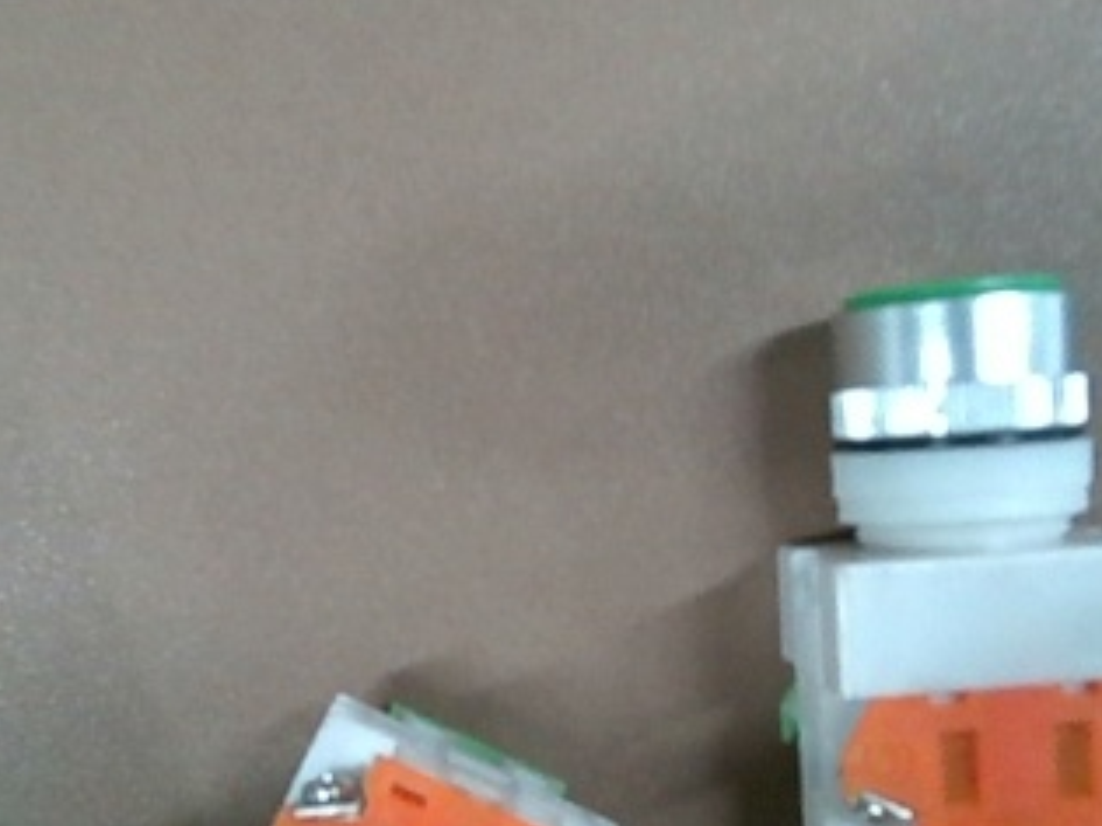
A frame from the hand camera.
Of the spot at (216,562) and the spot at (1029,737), the spot at (216,562) is lower.
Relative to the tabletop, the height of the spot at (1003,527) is 1.1in.
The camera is 6.5in above the tabletop.
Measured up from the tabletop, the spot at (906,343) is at 0.9in.
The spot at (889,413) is 0.9in above the tabletop.
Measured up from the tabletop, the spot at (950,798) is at 1.1in.
